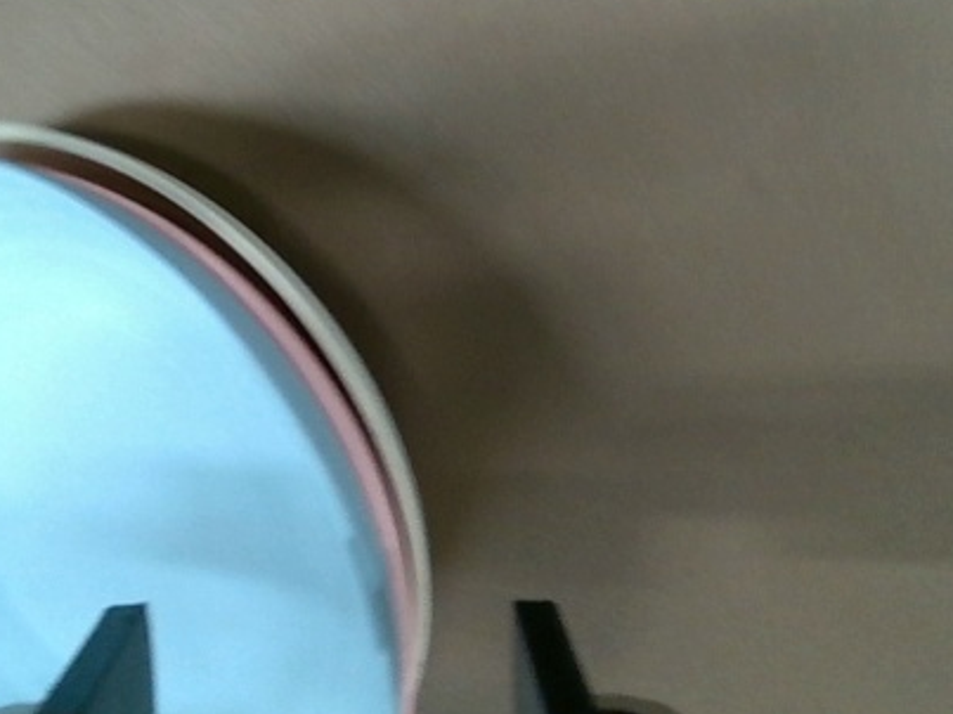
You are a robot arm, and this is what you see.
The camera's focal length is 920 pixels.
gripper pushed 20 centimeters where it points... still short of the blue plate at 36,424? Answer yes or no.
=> no
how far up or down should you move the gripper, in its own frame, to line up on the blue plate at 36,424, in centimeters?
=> 2.1 centimeters up
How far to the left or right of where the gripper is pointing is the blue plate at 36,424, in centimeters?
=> 8.1 centimeters to the left
